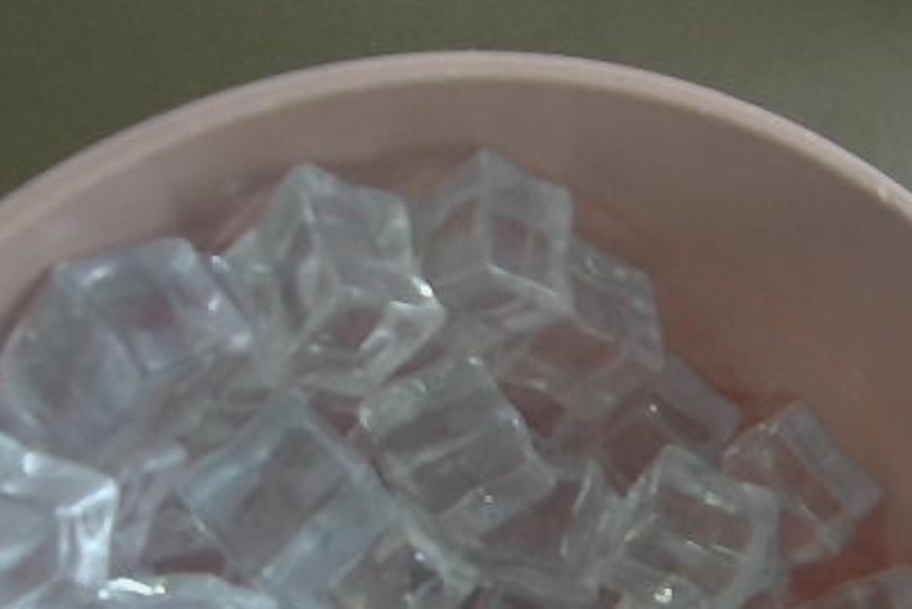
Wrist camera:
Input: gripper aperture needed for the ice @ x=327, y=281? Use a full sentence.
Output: A grasp on the ice @ x=327, y=281 requires a jaw opening of about 0.025 meters.
